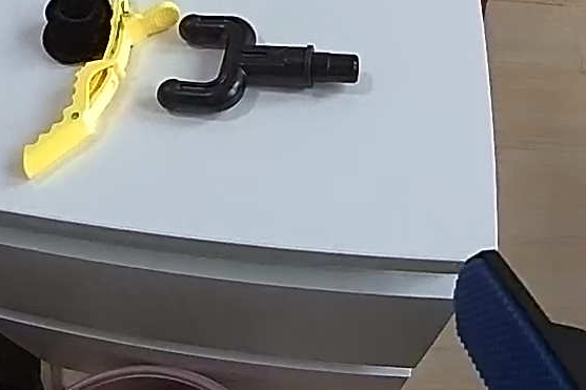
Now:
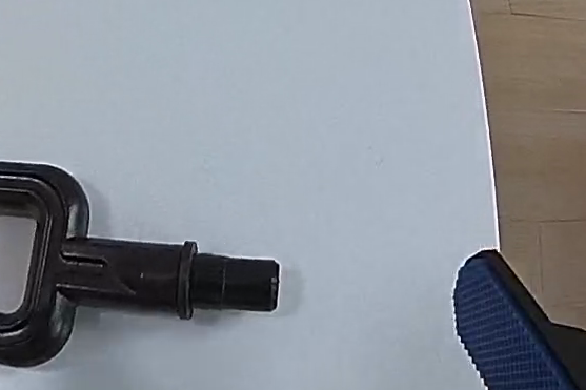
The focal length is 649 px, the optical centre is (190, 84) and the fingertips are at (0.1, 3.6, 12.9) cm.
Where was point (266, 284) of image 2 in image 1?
[351, 66]
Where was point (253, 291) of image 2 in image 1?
[344, 69]
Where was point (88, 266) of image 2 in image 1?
[257, 56]
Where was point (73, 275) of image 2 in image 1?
[248, 61]
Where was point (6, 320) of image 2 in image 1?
[207, 85]
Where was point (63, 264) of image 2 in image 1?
[242, 58]
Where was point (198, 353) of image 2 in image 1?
[313, 111]
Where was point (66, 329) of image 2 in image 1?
[240, 93]
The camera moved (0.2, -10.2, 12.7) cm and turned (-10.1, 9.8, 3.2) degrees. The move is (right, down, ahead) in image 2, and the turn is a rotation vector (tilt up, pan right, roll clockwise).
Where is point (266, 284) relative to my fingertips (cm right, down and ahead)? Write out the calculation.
In image 1: (351, 66)
Lens distortion: small
With the camera's turn undone = (351, 66) rotated by (10.1, -9.8, -3.2) degrees = (234, -54)
Disparity in y = -54 - 284 = -338 px
Pixels from centre = -54 - 84 = -138 px
Depth = (focal length * move down - pixels from centre * move ahead) / disparity = (649 * (-10.2) - (-138) * 12.7) / (-338) = (-6619.8 - (-1752.6)) / (-338) = -4867.2 / (-338) = 14.4 cm
Right of the camera ≈ 1.8 cm
Down from the camera ≈ 4.6 cm
Offset = (right, down, depth) - fingertips = (1.8, 4.6, 14.4) - (0.1, 3.6, 12.9) = (1.7, 1.0, 1.5) cm
Between the fingers? maybe
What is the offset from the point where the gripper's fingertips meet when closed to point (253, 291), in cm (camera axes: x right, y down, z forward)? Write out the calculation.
In image 1: (344, 69)
Lens distortion: small
With the camera's turn undone = (344, 69) rotated by (10.1, -9.8, -3.2) degrees = (228, -51)
Disparity in y = -51 - 291 = -342 px
Pixels from centre = -51 - 84 = -135 px
Depth = (focal length * move down - pixels from centre * move ahead) / disparity = (649 * (-10.2) - (-135) * 12.7) / (-342) = (-6619.8 - (-1714.5)) / (-342) = -4905.3 / (-342) = 14.3 cm
Right of the camera ≈ 1.4 cm
Down from the camera ≈ 4.8 cm
Offset = (right, down, depth) - fingertips = (1.4, 4.8, 14.3) - (0.1, 3.6, 12.9) = (1.3, 1.2, 1.4) cm
Between the fingers? maybe
